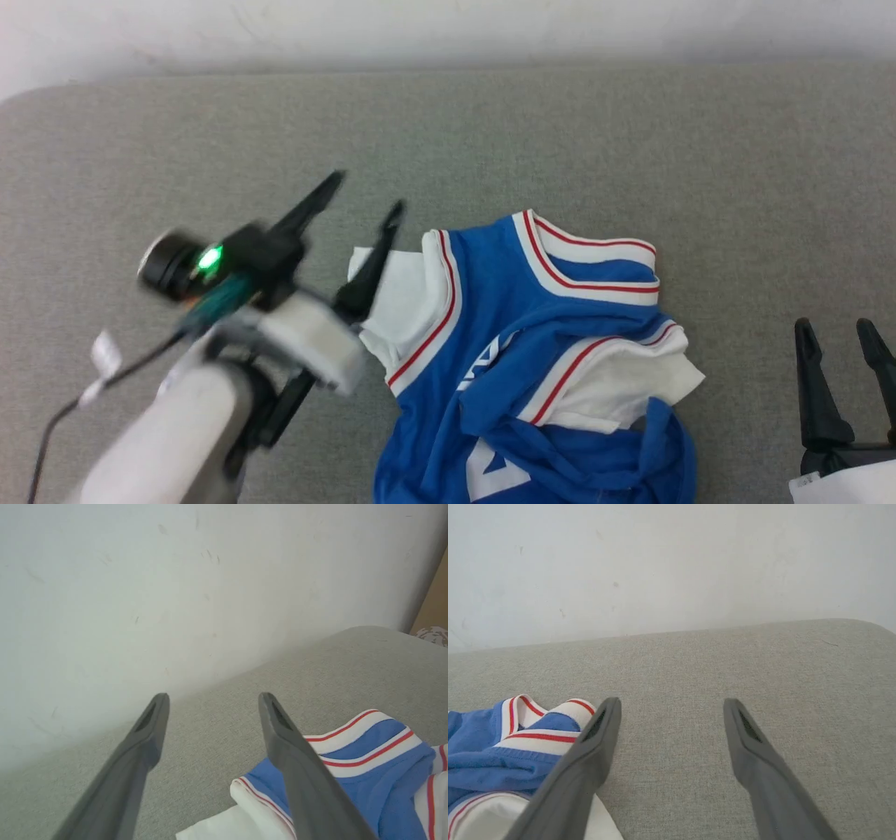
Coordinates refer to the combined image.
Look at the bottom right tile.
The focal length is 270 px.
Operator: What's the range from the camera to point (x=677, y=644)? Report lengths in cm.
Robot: It's roughly 39.7 cm from the lens.
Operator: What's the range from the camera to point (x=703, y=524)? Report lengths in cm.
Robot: It's roughly 44.6 cm from the lens.
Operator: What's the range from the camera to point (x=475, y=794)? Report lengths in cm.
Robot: It's roughly 18.1 cm from the lens.
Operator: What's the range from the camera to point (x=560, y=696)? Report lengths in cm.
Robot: It's roughly 31.5 cm from the lens.
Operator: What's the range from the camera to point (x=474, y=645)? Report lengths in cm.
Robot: It's roughly 61.0 cm from the lens.
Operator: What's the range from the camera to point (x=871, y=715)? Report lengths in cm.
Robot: It's roughly 26.4 cm from the lens.
